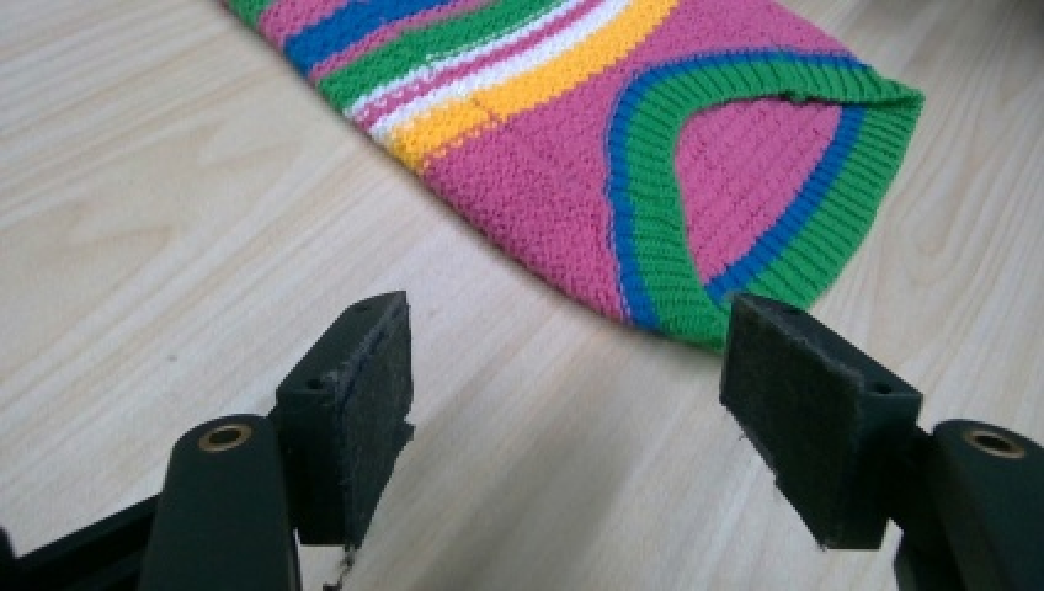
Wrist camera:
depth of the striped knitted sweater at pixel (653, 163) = 6.5 inches
